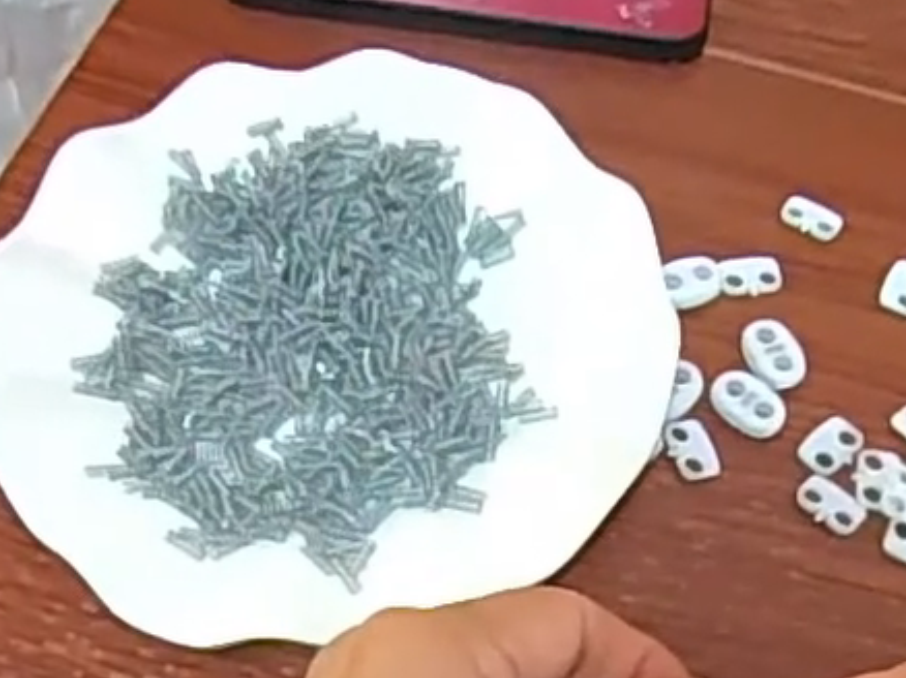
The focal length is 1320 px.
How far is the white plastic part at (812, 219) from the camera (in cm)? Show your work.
Opposite edges: (781, 205), (841, 232)
Actual size ~ 2.1 cm
Size in the image = sqrt((841 - 781)**2 + (232 - 205)**2) = 66 px
Depth = focal length * actual size / size in the image = 1320 * 2.1 / 66 = 42.0 cm
